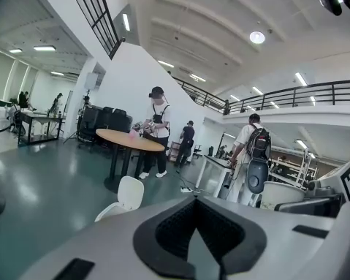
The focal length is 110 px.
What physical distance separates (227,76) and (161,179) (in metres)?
7.829

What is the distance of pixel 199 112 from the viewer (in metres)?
3.977

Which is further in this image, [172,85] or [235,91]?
[235,91]

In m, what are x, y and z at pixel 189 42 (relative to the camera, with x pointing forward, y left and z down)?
(4.998, -0.603, -5.426)

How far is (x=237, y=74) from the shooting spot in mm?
5546

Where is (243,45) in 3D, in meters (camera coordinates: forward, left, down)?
(3.875, -3.153, -4.809)

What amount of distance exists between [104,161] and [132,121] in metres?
1.506

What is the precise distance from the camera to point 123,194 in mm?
729

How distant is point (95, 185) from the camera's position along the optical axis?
1350 mm

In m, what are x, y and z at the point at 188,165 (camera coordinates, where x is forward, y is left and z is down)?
(3.941, -0.496, 0.940)

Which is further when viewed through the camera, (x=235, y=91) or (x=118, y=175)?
(x=235, y=91)

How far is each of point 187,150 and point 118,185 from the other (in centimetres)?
252.3

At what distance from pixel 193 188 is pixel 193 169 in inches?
58.54

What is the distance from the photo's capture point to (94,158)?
2134 millimetres

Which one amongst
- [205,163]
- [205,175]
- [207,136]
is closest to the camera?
[205,163]

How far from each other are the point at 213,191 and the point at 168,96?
3289 mm

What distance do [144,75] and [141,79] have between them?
0.592ft

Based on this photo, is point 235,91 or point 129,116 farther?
point 235,91

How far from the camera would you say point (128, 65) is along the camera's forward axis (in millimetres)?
3427

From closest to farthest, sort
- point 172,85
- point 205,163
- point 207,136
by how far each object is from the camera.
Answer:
point 205,163 < point 172,85 < point 207,136

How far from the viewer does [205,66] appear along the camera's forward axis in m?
6.470

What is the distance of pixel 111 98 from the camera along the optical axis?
3.464m

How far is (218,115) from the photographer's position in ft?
18.378
